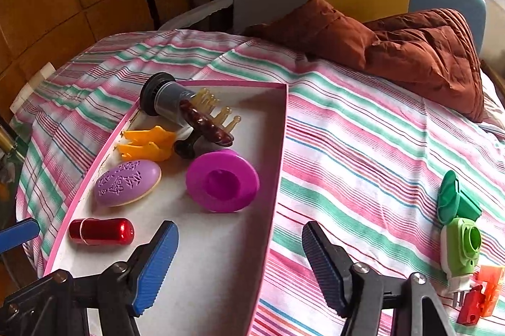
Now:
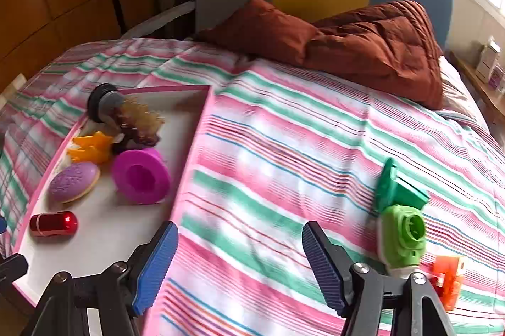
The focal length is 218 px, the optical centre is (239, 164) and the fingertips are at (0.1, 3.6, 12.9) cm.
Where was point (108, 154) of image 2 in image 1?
[171, 152]
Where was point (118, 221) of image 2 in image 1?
[190, 232]
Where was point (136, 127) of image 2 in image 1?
[214, 124]
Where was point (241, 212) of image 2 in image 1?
[329, 222]
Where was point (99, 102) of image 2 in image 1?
[156, 93]
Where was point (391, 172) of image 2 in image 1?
[455, 186]
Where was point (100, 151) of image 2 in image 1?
[162, 148]
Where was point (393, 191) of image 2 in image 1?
[458, 204]
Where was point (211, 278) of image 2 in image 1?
[304, 294]
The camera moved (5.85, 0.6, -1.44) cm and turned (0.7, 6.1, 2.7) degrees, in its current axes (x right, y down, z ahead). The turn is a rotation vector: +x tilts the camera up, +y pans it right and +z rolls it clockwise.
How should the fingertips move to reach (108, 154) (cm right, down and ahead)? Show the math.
In image 1: (171, 152)
Lens distortion: too large to triangulate
Depth by eye: about 21.7 cm
Right of the camera: about -14.9 cm
Down from the camera: about -1.2 cm
From the fingertips = (right, down, depth) - fingertips = (-14.9, -1.2, 21.7) - (0.1, 3.6, 12.9) = (-15.0, -4.8, 8.8) cm
Between the fingers? no
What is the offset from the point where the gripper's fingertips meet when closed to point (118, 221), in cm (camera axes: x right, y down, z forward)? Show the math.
In image 1: (190, 232)
Lens distortion: too large to triangulate
Depth by eye: about 18.2 cm
Right of the camera: about -11.6 cm
Down from the camera: about 5.5 cm
From the fingertips = (right, down, depth) - fingertips = (-11.6, 5.5, 18.2) - (0.1, 3.6, 12.9) = (-11.7, 1.9, 5.3) cm
Between the fingers? no
